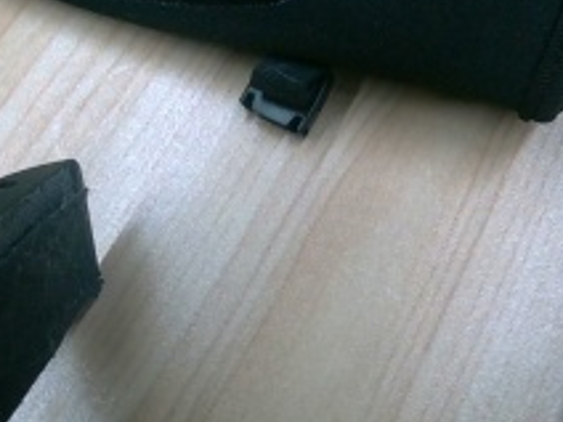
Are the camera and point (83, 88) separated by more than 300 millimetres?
no
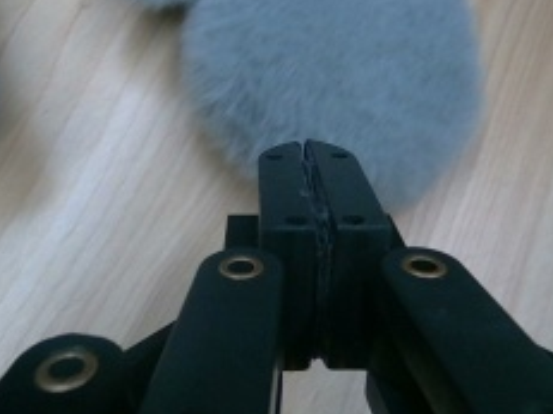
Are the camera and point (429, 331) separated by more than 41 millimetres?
yes
